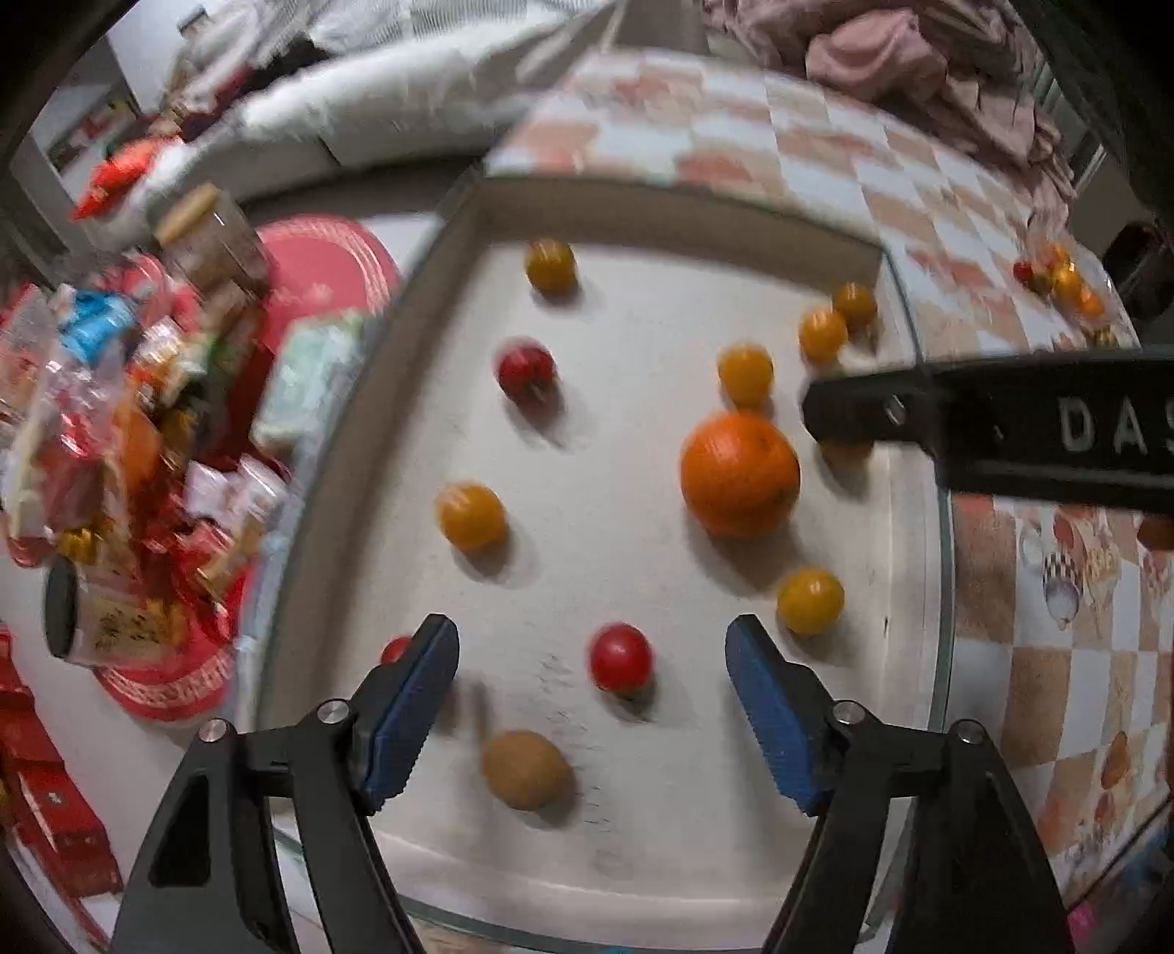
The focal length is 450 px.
Input: Which vertical direction in the image is the yellow tomato located at (x=808, y=594) from the white tray located at (x=679, y=846)? Answer up or down.
Output: up
Input: Taking the cherry tomato located at (x=527, y=372) as the starting point, is the yellow tomato located at (x=808, y=594) up or down in the frame?
Output: down
Input: If the robot picked up the white tray located at (x=679, y=846), which way would it have to carry it in the image to reach the red tomato located at (x=621, y=654), down or up?
Output: up
Input: If the robot picked up the red tomato located at (x=621, y=654), would it need to carry it left or right to reach the yellow tomato located at (x=808, y=594)?
Output: right
Input: For the yellow tomato located at (x=808, y=594) to end up at the cherry tomato located at (x=527, y=372), does it shift right or left?
Output: left
Input: Is the cherry tomato located at (x=527, y=372) narrow enough for a parallel gripper with a 0.9 cm stroke? Return a boolean.
Output: false
Input: Would a finger opening of 3.5 cm be wide enough for the red tomato located at (x=621, y=654)? Return a boolean.
Output: true
